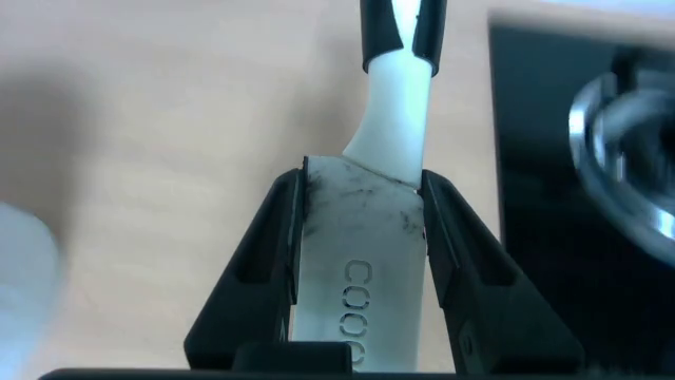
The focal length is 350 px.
What's the distance to the knife at (392, 117) from the camera position? I need it in millimeters. Digits only. -> 117
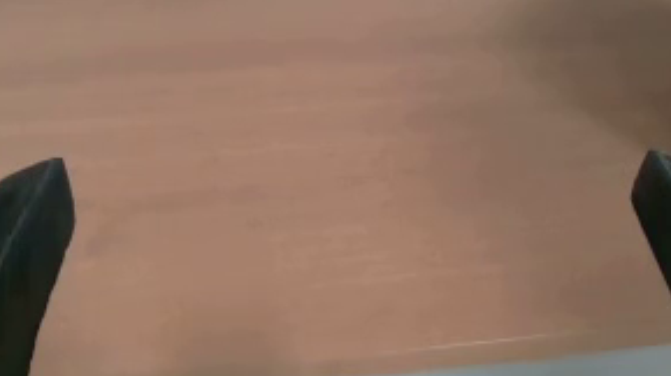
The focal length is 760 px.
What's the distance to pixel (400, 3) from the camera position? I need it in millimeters. Digits only. -> 543
